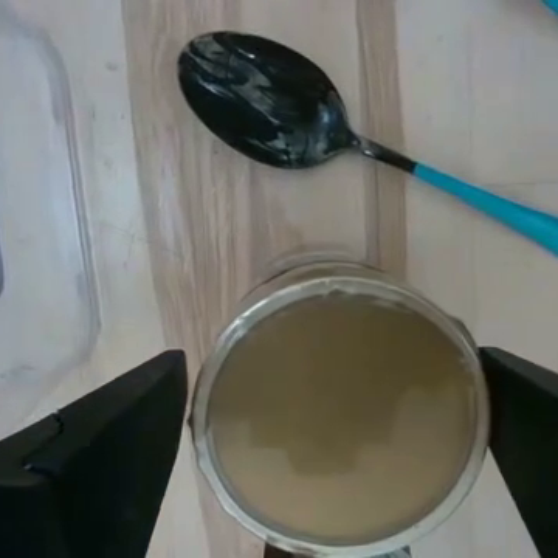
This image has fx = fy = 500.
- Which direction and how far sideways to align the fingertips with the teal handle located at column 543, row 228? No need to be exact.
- Around 9 centimetres right.
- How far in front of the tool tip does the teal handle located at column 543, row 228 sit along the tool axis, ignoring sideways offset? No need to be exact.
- 10 centimetres.
